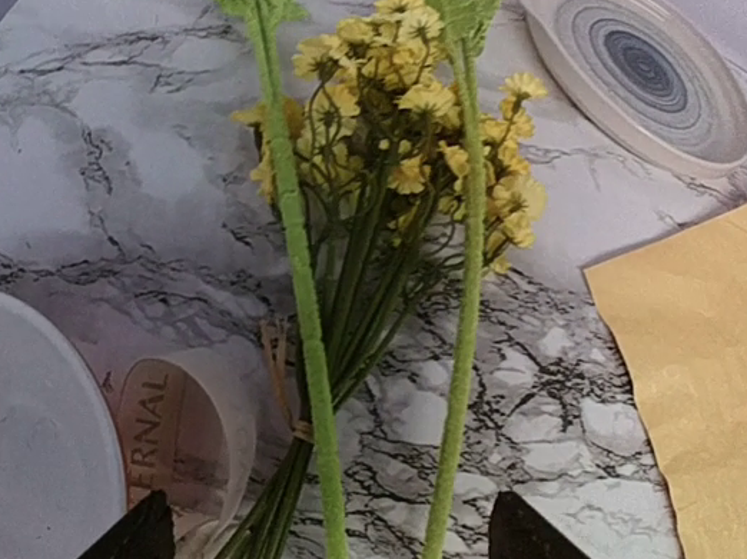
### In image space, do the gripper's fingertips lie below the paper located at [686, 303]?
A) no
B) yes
B

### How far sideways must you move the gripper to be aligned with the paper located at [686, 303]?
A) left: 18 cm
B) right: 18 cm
B

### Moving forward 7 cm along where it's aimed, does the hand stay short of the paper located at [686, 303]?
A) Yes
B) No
A

